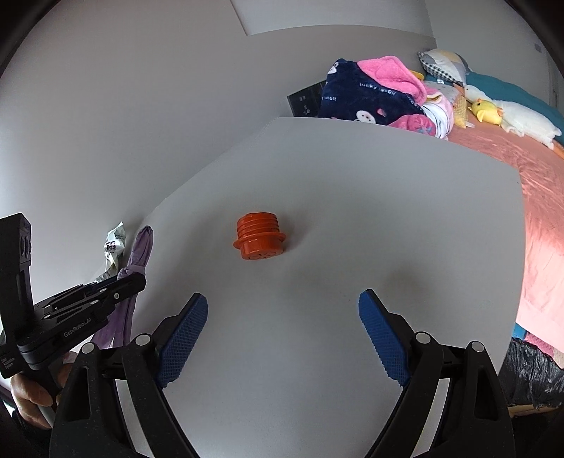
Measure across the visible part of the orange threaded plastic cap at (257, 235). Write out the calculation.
Real span ≈ 3.7 cm
Edge pixels: (238, 237), (284, 234)
Span in the image = √((284 - 238)² + (237 - 234)²) = 46 px
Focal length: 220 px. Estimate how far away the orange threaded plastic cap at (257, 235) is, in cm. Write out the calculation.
Distance from the camera = focal length × real span / span in the image = 220 × 3.7 / 46 = 17.7 cm
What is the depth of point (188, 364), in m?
0.148
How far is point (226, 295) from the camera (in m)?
0.184
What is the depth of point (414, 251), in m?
0.151
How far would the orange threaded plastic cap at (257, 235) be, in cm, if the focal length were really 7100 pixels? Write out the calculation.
Distance from the camera = focal length × real span / span in the image = 7100 × 3.7 / 46 = 571.1 cm
